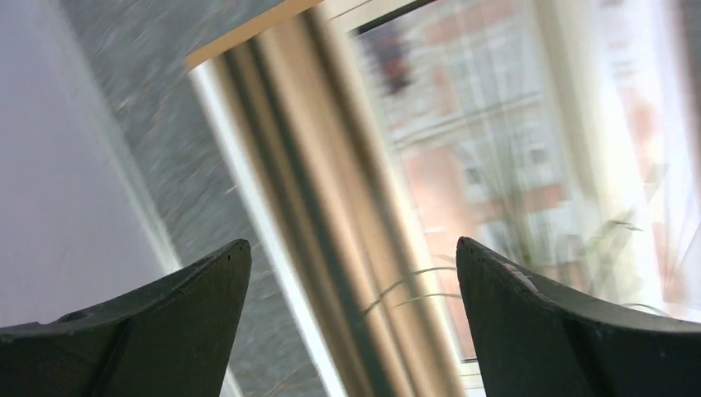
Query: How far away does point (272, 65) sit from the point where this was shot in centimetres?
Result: About 26.1 cm
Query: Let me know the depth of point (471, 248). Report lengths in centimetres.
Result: About 12.7 cm
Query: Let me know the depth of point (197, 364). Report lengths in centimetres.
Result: About 9.7 cm
